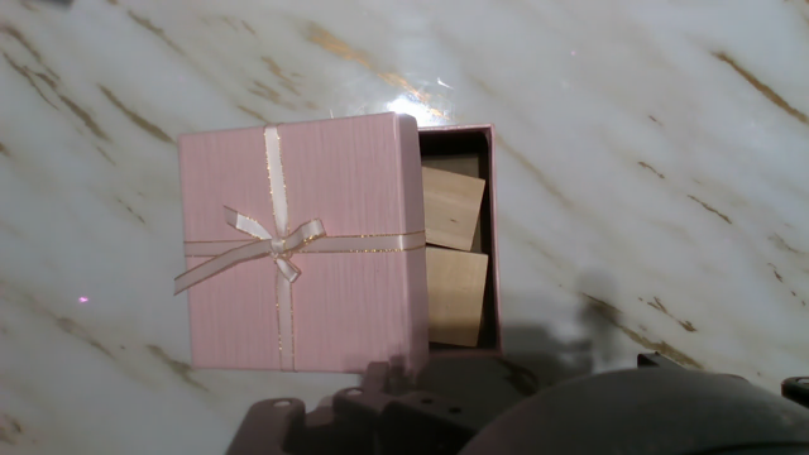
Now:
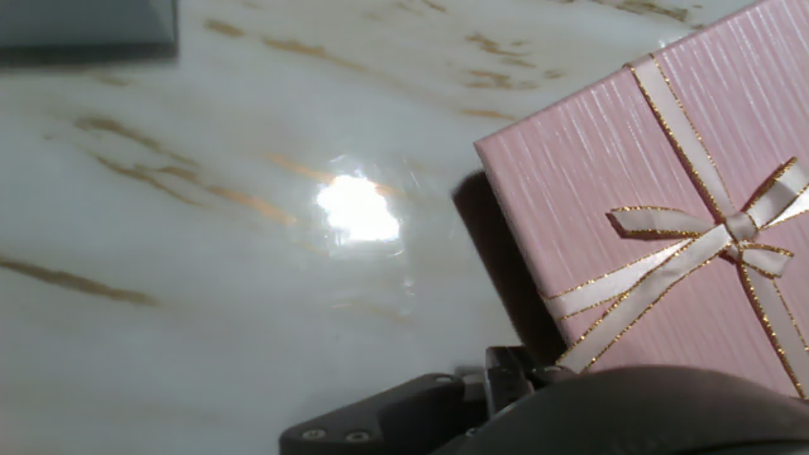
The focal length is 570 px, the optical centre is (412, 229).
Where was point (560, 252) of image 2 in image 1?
[196, 218]
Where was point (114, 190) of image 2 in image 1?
[8, 77]
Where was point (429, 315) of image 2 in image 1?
[162, 226]
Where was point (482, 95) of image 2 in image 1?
[256, 100]
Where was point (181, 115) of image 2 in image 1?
[60, 44]
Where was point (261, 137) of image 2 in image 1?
[103, 75]
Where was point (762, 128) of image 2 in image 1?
[317, 194]
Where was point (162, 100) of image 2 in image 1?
[53, 30]
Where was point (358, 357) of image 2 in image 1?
[110, 233]
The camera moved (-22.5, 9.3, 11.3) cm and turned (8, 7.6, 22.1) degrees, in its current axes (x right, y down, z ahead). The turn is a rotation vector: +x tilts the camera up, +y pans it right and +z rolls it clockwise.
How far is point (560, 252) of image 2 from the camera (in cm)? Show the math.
In image 1: (196, 218)
Lens distortion: small
Without the rotation = (196, 218) rotated by (-8, -7.6, -22.1) degrees = (130, 402)
Parallax in x = 130 - 560 = -430 px
Pixels from centre = 130 - 412 = -282 px
Depth = (focal length × move right - pixels from centre × move ahead) / parallax = (570 × (-22.5) - (-282) × 11.3) / (-430) = (-12825 - (-3186.6)) / (-430) = -9638.4 / (-430) = 22.4 cm
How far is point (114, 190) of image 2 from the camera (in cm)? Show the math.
In image 1: (8, 77)
Lens distortion: small
Without the rotation = (8, 77) rotated by (-8, -7.6, -22.1) degrees = (-129, 339)
Parallax in x = -129 - 114 = -243 px
Pixels from centre = -129 - 412 = -541 px
Depth = (focal length × move right - pixels from centre × move ahead) / parallax = (570 × (-22.5) - (-541) × 11.3) / (-243) = (-12825 - (-6113.3)) / (-243) = -6711.7 / (-243) = 27.6 cm
